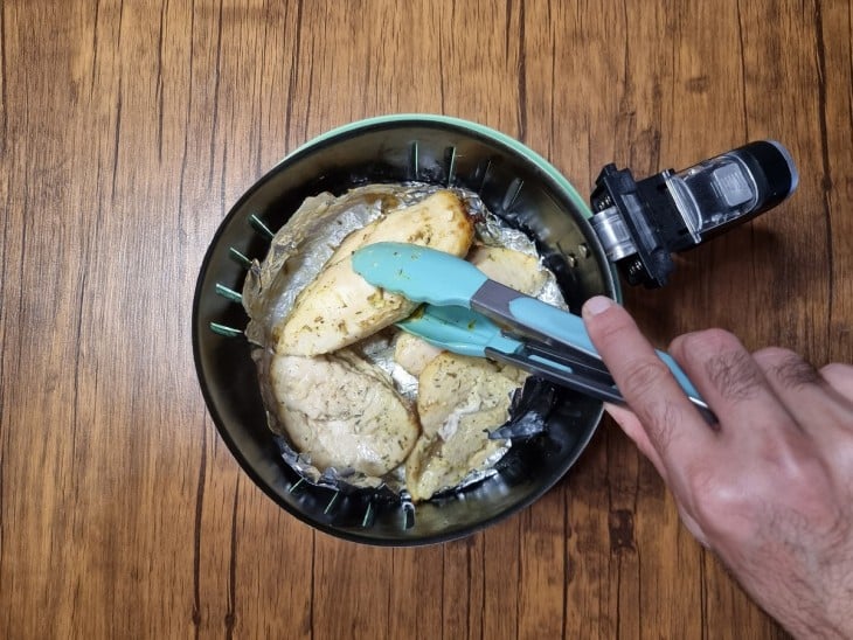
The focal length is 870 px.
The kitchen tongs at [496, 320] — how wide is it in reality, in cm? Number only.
3.4
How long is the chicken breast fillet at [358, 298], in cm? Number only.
12.2
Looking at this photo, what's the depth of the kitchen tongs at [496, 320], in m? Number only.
0.404
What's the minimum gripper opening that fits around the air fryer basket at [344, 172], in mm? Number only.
217
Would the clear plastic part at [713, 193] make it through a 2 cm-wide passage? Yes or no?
no
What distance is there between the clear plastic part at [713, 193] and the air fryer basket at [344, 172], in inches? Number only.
7.3
